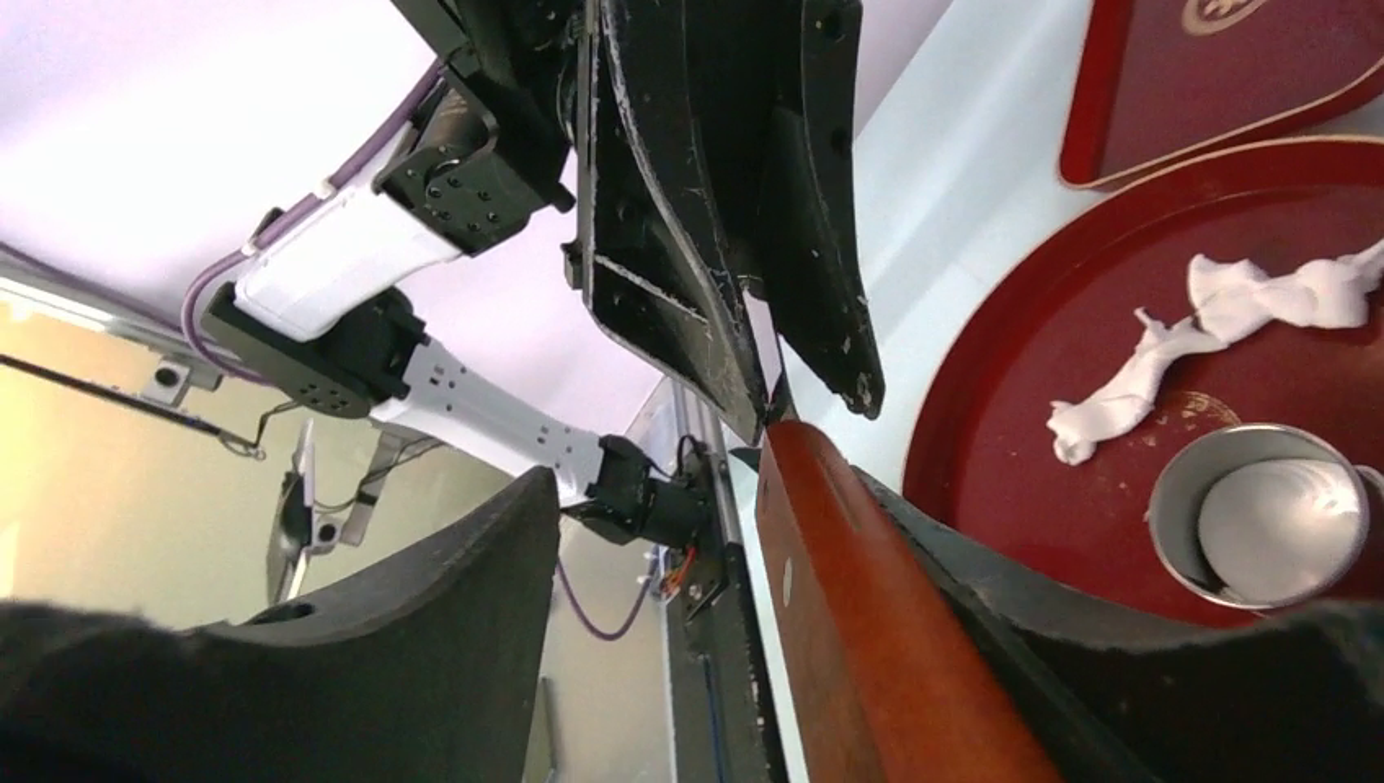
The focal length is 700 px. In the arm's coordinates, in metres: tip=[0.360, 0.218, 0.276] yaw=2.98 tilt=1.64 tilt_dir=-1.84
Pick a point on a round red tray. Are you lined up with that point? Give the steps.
Round red tray: at (1275, 203)
Where the gripper would land if lowered straight down: (1302, 736)
Offset right in the image ≈ 0.115 m, after correcting for the viewing angle (in raw pixels, the point is left of the landing spot)
Offset up in the image ≈ 0.204 m
Image right, in the arm's axes = (cos(yaw), sin(yaw)) = (cos(2.98), sin(2.98)) = (-0.987, 0.161)
Image up, in the arm's axes = (-sin(yaw), cos(yaw)) = (-0.161, -0.987)
Move = offset right × image right + offset up × image up = 0.115 × (-0.987, 0.161) + 0.204 × (-0.161, -0.987) = (-0.146, -0.183) m
Goal = tip + move = (0.360, 0.218) + (-0.146, -0.183) = (0.214, 0.035) m
Distance to move = √((-0.146)² + (-0.183)²) = 0.234 m
Lined up (within 0.02 m)? 0.234 ≥ 0.02, so no
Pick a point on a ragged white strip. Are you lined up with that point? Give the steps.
Ragged white strip: at (1314, 297)
Where the gripper would land if lowered straight down: (1302, 736)
Offset right in the image ≈ 0.098 m
Offset up in the image ≈ 0.140 m
Image right, in the arm's axes = (cos(yaw), sin(yaw)) = (cos(2.98), sin(2.98)) = (-0.987, 0.161)
Image up, in the arm's axes = (-sin(yaw), cos(yaw)) = (-0.161, -0.987)
Move = offset right × image right + offset up × image up = 0.098 × (-0.987, 0.161) + 0.140 × (-0.161, -0.987) = (-0.119, -0.122) m
Goal = tip + move = (0.360, 0.218) + (-0.119, -0.122) = (0.241, 0.096) m
Distance to move = √((-0.119)² + (-0.122)²) = 0.170 m
Lined up (within 0.02 m)? 0.170 ≥ 0.02, so no
